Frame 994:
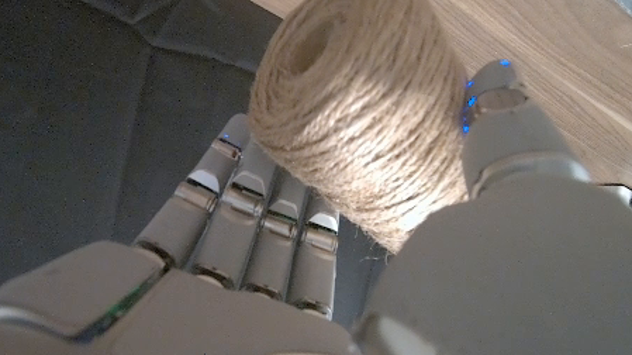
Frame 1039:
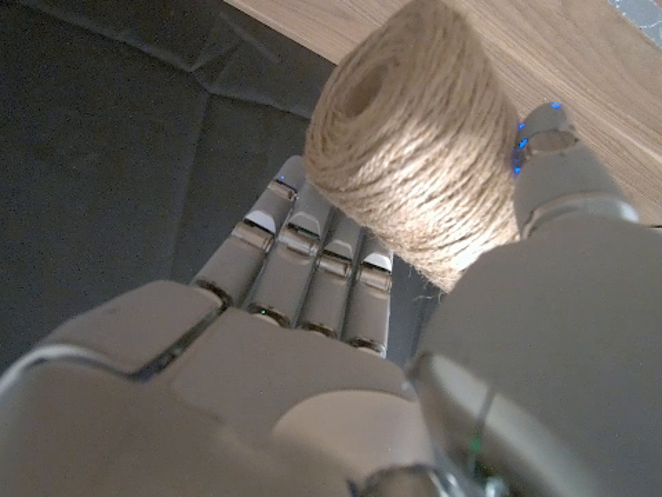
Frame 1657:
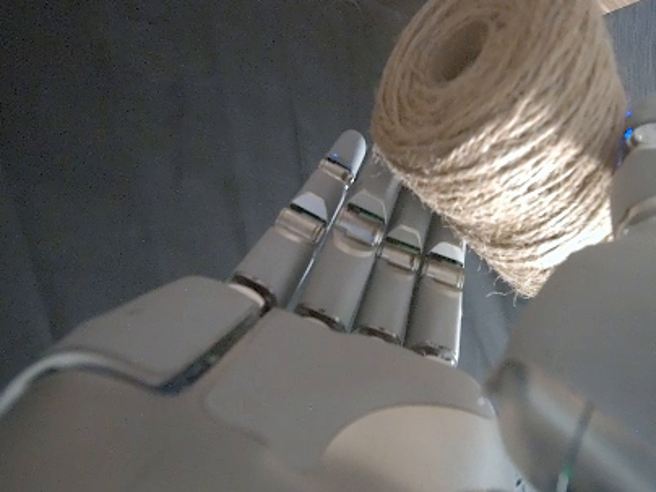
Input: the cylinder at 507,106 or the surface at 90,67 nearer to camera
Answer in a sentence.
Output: The cylinder at 507,106 is nearer the lens.
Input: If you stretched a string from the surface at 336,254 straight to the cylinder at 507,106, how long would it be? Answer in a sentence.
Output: That's roughly 0.060 m.
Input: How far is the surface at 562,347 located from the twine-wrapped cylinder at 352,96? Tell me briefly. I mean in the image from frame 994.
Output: Best guess: 0.070 m.
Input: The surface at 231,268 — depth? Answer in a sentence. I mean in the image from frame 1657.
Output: That's 0.492 m.
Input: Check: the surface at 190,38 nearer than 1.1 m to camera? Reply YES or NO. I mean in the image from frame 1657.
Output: YES
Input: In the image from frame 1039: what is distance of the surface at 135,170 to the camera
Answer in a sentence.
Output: It's roughly 0.403 m from the lens.
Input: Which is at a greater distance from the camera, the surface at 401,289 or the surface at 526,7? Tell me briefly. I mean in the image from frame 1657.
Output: The surface at 401,289, I'd say.
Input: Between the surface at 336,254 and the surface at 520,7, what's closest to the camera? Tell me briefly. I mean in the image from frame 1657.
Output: The surface at 520,7, it seems.
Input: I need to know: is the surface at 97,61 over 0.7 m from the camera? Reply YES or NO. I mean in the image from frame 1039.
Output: NO
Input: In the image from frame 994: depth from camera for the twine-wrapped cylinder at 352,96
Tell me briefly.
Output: Approximately 0.094 m.
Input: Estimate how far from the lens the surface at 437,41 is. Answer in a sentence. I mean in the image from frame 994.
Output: I'd estimate 0.100 m.
